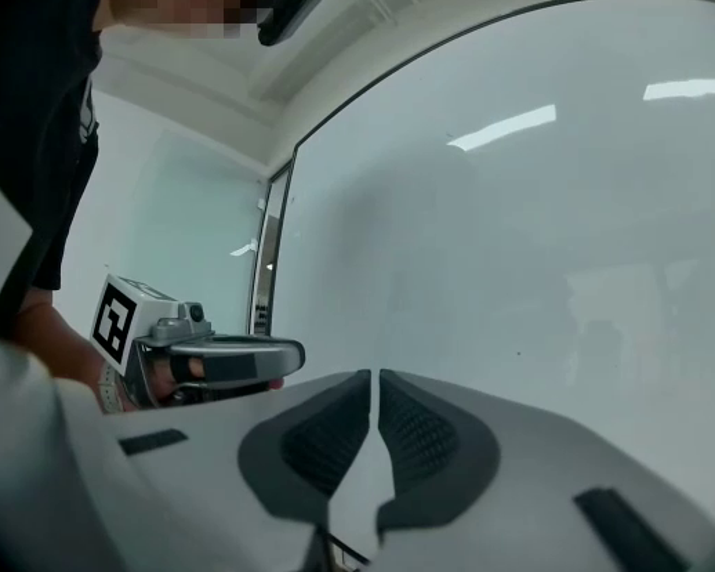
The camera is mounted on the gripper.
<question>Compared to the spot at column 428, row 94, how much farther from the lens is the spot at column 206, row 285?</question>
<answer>1.041 meters</answer>
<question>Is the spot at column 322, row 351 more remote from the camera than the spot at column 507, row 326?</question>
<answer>yes</answer>
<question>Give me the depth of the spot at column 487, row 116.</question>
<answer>0.175 meters</answer>
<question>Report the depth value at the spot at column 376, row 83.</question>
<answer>0.326 meters</answer>
